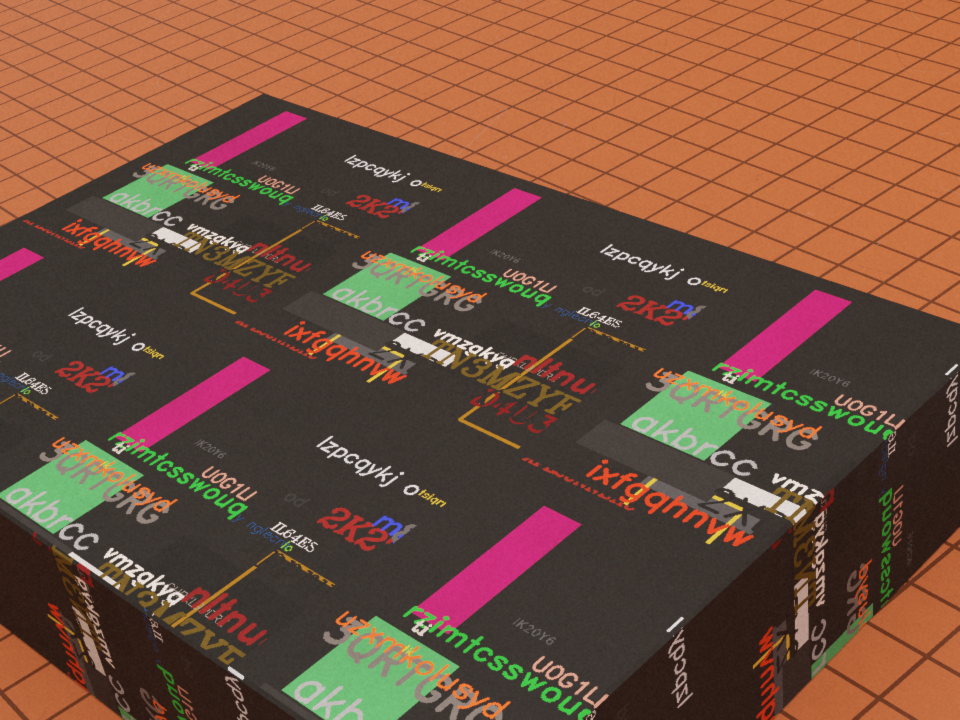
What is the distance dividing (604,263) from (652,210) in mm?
134

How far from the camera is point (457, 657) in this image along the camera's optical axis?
32.0 cm

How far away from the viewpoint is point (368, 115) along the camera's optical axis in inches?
26.01

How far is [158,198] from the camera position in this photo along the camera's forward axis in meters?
0.504

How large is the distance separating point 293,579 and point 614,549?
69 mm

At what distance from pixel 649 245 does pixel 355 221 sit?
0.296ft

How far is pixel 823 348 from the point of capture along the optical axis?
1.289 feet

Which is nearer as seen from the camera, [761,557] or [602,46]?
[761,557]

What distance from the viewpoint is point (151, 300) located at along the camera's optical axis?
0.452 metres

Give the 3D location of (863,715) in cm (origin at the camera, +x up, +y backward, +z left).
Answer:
(-8.1, -36.4, -8.7)

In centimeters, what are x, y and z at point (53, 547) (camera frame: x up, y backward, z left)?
(-4.3, -36.6, 9.7)

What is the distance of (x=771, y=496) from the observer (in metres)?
0.349

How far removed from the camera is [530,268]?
441 millimetres

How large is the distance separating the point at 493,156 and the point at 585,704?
342mm

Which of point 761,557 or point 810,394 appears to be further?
point 810,394

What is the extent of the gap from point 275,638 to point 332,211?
182 mm

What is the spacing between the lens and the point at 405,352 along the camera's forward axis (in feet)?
1.359

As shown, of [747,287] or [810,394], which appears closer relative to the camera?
[810,394]

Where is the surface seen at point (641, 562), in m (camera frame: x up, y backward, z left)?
(-0.042, -0.337, -0.034)

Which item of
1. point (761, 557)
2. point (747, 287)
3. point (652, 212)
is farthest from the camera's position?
point (652, 212)

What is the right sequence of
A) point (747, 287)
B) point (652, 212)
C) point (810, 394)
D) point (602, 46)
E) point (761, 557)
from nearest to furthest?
point (761, 557) < point (810, 394) < point (747, 287) < point (652, 212) < point (602, 46)

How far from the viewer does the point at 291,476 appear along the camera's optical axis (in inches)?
14.82

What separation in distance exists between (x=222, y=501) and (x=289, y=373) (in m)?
0.051
